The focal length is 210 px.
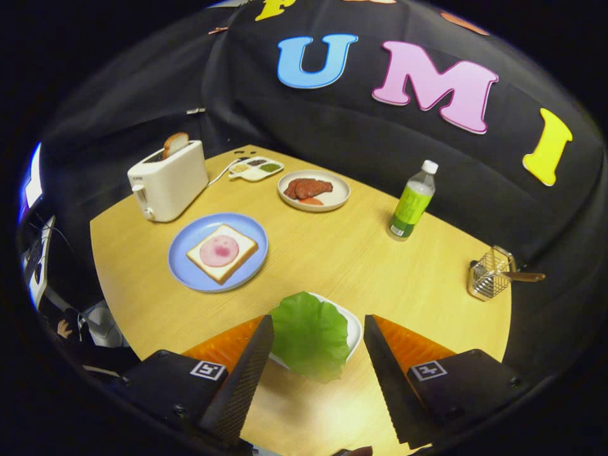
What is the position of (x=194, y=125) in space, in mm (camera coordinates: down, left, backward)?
(-665, 636, -922)

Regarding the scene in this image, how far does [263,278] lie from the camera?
1.184 feet

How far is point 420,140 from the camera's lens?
0.51 metres

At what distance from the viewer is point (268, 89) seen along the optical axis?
0.69 metres

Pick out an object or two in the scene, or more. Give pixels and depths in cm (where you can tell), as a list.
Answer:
- green-labelled bottle (413, 201): 38.3 cm
- green lettuce leaf (310, 335)
- white tray (354, 329): 27.6 cm
- blue plate (183, 253): 37.2 cm
- beige plate (332, 201): 55.5 cm
- white toaster (169, 181): 40.1 cm

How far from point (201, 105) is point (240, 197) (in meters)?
0.87

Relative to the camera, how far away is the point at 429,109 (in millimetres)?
430

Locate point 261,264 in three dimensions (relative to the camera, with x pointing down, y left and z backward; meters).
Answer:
(0.072, 0.076, -0.354)

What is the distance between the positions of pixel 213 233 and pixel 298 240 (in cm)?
18.2

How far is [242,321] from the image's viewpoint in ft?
0.95

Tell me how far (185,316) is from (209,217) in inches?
9.77

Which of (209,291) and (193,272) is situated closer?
(209,291)

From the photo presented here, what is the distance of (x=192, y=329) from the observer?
26.4 centimetres

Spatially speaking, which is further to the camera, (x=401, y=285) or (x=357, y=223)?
(x=357, y=223)

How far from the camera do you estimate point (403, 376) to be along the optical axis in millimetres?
59

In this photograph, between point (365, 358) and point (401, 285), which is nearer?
point (365, 358)

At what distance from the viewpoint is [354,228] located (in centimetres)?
48.5

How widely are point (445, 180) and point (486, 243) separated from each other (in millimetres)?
321
